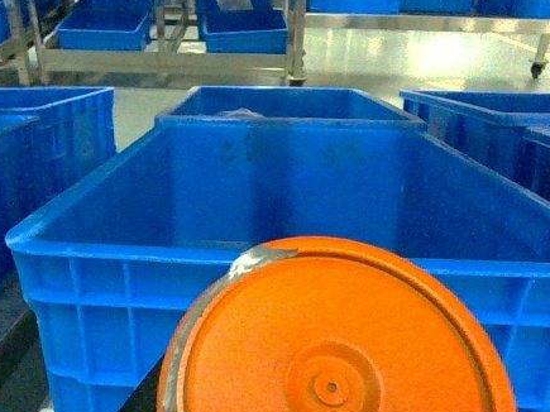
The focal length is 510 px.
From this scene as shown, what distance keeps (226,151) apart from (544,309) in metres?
0.444

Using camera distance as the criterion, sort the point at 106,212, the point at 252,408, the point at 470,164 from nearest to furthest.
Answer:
the point at 252,408 < the point at 106,212 < the point at 470,164

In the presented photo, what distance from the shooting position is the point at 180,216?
2.144ft

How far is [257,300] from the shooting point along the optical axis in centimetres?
6.6

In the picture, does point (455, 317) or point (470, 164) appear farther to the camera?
point (470, 164)

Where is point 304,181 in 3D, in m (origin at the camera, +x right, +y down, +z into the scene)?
(0.035, -0.030, 0.646)

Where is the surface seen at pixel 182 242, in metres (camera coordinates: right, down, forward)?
(-0.121, 0.048, 0.657)

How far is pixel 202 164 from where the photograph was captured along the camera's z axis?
638 mm

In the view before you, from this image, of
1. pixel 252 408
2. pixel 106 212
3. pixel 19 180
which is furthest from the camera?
pixel 19 180

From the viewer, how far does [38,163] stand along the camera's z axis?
65.5cm

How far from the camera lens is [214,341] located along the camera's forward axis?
0.209ft

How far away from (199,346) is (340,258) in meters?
0.022

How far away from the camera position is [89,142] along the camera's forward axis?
892 millimetres

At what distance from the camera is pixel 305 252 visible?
7.0 centimetres

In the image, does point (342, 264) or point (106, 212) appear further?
point (106, 212)

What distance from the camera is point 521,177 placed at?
2.248 ft

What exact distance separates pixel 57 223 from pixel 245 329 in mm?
247

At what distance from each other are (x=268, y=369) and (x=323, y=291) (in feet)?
0.041

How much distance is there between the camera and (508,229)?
1.239ft

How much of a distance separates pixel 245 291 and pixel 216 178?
58.2 centimetres

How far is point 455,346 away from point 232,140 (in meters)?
0.580

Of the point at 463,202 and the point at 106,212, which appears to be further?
the point at 463,202

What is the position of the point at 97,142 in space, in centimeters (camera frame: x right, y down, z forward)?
(-33.2, -11.9, 94.0)
